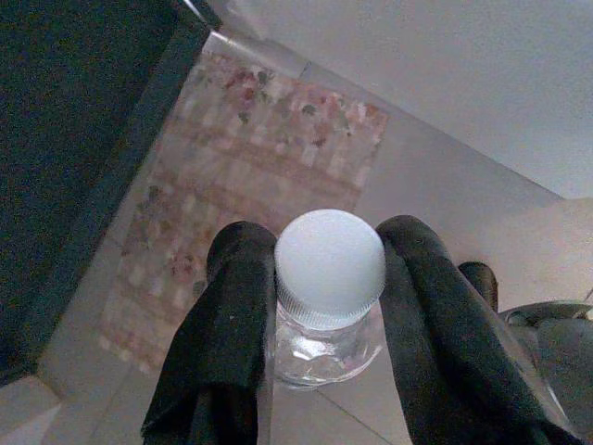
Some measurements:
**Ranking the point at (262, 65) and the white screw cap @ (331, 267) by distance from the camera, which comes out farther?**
the point at (262, 65)

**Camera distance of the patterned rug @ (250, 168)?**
approx. 28.1 in

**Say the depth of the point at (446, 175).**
approx. 24.8 in

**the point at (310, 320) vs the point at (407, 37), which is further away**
the point at (407, 37)

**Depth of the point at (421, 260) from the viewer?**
approx. 3.0 in

